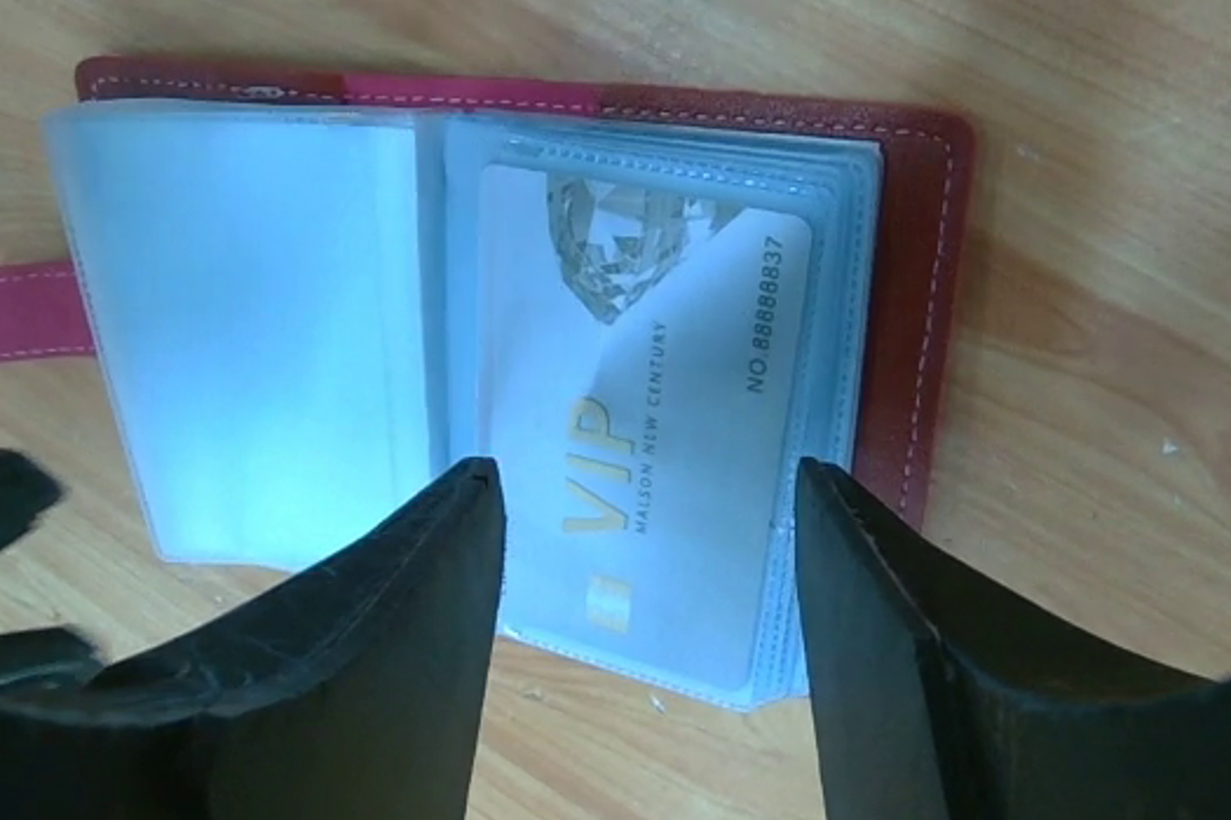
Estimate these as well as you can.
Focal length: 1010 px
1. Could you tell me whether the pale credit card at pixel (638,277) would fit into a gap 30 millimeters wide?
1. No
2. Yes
1
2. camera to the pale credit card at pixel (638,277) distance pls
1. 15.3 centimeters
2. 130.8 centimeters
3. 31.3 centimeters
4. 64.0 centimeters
1
